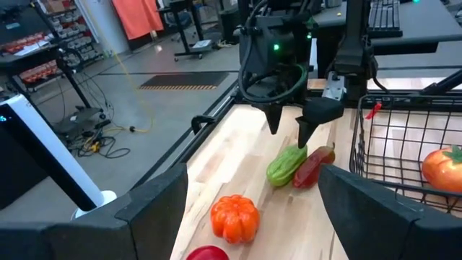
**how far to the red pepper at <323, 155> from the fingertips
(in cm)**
39.2

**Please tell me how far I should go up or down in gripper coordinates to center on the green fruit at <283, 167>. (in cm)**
down: 16.1

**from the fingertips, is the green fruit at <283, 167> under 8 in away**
No

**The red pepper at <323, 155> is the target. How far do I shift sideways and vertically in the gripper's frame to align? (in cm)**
right: 16.7, down: 14.6

